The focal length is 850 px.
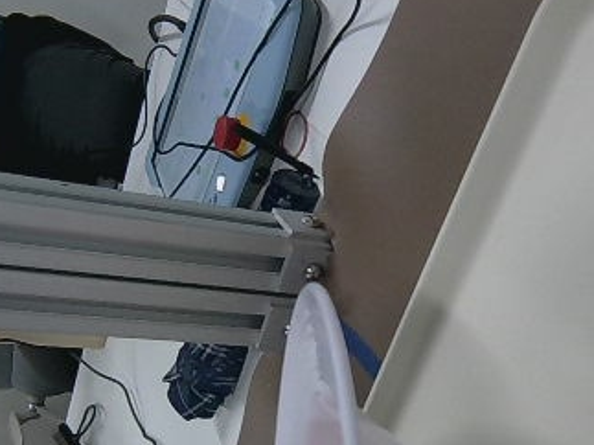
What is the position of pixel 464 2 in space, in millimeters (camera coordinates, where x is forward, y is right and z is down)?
(351, 67, -88)

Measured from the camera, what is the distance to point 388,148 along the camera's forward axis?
1.255 feet

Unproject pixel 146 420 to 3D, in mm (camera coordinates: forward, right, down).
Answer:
(955, -172, 225)

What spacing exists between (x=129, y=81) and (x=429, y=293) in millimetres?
1041

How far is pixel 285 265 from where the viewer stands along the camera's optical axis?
0.406 meters

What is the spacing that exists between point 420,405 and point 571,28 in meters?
0.152

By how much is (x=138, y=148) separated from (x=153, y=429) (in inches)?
14.35

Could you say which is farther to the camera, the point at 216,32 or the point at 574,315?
the point at 216,32

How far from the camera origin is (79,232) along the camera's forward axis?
0.364m

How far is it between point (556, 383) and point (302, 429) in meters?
0.086

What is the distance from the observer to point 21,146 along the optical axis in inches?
55.21

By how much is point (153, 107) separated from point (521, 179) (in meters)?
0.810

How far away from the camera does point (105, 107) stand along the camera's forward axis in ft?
4.286

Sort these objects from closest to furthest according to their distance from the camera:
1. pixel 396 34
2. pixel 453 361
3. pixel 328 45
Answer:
pixel 453 361 → pixel 396 34 → pixel 328 45

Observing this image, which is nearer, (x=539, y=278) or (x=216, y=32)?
(x=539, y=278)

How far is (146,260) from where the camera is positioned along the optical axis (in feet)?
1.250

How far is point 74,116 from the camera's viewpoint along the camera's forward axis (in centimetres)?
133.0

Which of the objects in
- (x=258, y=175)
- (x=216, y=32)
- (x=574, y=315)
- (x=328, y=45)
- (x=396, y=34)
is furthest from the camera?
(x=216, y=32)

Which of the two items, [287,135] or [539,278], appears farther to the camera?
[287,135]

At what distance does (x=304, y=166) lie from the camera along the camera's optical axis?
67.6cm

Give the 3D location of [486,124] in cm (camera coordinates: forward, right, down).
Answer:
(30.7, 6.8, -3.5)

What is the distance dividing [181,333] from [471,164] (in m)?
0.166

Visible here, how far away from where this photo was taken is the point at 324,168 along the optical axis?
42.8 centimetres
